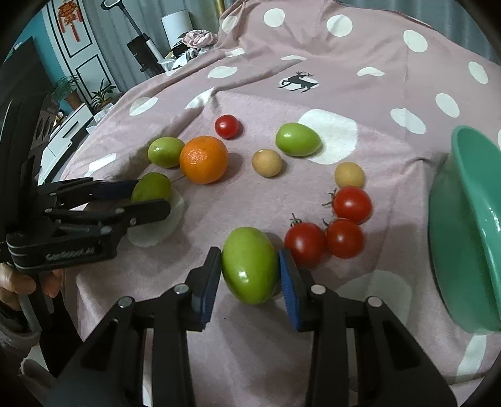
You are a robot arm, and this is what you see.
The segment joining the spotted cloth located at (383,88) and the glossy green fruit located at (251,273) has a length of 39.3 cm.
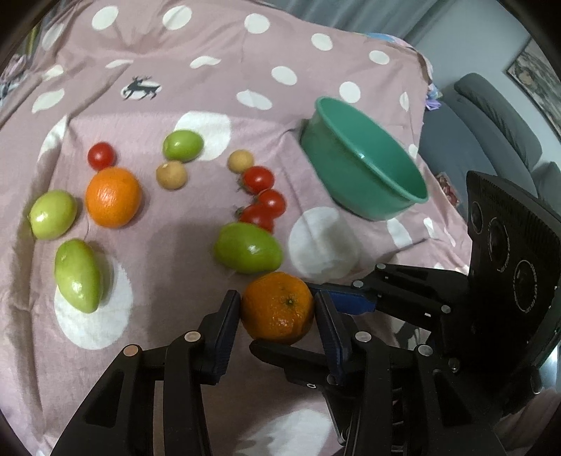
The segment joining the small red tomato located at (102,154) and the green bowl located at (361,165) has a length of 25.0 cm.
